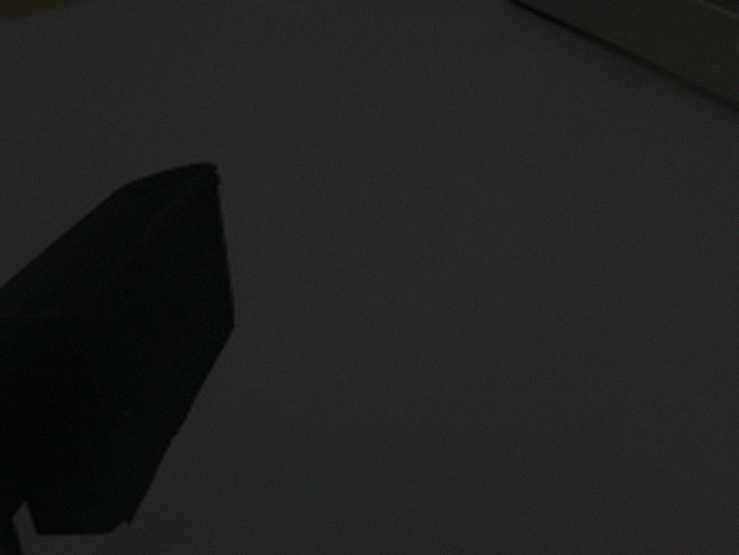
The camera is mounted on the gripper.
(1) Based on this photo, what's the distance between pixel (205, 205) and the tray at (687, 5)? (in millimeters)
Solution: 358
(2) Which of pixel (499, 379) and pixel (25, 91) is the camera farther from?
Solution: pixel (25, 91)
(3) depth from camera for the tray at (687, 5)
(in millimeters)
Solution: 365
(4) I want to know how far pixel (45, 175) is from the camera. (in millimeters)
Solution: 314
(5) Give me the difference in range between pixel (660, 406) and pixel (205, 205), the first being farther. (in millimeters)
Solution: 141
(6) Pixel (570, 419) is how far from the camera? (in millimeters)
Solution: 233
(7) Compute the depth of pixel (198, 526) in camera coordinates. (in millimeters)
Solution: 205
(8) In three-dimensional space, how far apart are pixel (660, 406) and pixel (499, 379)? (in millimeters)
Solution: 55
